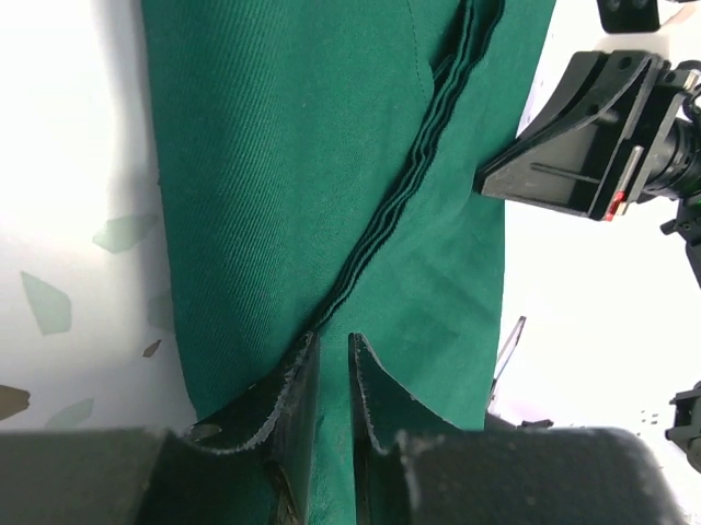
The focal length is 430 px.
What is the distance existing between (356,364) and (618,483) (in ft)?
0.267

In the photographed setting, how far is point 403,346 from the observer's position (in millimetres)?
207

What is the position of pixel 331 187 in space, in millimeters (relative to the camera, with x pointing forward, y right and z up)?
(129, -8, 24)

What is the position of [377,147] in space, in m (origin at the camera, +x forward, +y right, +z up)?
(0.141, 0.006, 0.039)

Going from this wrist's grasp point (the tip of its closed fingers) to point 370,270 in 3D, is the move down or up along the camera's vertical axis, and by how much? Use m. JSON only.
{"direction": "up", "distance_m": 0.023}

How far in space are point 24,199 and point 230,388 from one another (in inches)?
2.57

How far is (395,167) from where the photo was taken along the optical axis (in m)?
0.155

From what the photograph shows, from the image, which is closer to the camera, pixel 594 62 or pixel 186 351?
pixel 186 351

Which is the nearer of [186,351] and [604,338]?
[186,351]

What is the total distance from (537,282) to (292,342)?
82.2 centimetres

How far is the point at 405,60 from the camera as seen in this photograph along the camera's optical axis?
0.137 m

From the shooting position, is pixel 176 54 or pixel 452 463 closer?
pixel 452 463

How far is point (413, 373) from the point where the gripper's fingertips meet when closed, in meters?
0.079

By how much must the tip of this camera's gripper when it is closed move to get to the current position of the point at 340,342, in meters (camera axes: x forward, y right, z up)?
(0.009, 0.002, -0.004)

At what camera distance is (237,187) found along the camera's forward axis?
9.1 centimetres

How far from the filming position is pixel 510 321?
2.471 ft

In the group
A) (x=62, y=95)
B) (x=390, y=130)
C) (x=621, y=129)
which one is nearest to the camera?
(x=62, y=95)

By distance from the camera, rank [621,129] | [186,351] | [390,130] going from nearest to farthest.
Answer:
[186,351]
[390,130]
[621,129]

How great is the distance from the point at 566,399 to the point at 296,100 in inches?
39.86

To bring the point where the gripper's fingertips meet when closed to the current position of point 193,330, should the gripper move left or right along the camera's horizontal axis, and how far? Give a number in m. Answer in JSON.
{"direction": "left", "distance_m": 0.033}

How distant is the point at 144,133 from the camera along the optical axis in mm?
84

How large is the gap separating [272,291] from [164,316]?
26 millimetres

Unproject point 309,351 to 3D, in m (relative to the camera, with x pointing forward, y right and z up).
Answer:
(0.122, -0.014, -0.024)

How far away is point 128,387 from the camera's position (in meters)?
0.101

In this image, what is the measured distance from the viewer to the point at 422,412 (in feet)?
0.267

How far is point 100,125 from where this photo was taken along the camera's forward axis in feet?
0.250
